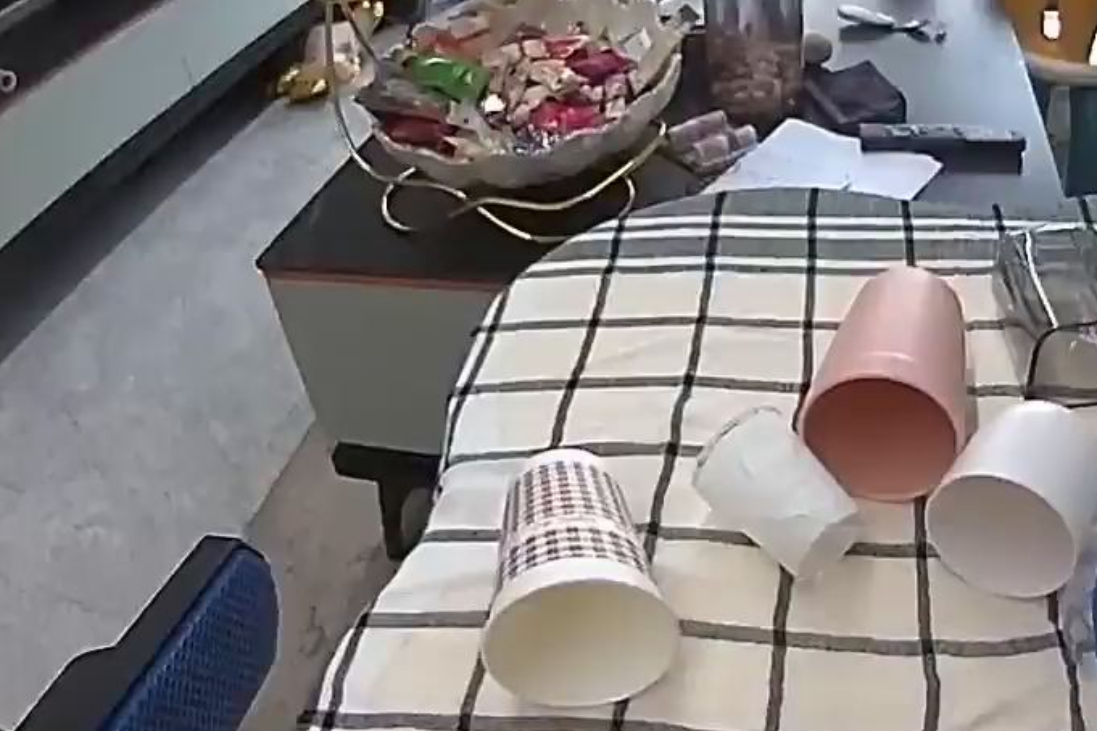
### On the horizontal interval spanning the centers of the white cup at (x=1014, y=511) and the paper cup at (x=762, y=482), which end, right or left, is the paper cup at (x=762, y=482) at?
Left

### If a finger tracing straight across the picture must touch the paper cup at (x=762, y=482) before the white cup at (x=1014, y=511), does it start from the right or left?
Left

